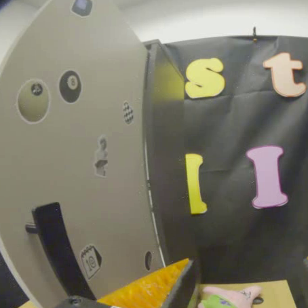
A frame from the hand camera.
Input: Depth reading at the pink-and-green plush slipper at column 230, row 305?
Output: Roughly 20.5 in.
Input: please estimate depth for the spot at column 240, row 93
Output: Around 39.5 in.
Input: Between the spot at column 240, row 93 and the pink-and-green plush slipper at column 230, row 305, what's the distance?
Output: Around 41.1 in.
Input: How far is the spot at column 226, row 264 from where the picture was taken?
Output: It's 37.3 in away.
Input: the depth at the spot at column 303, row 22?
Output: Approximately 36.2 in.
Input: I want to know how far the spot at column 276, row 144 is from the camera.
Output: About 35.4 in.
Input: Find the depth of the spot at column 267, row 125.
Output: The camera is 36.9 in from the spot at column 267, row 125.
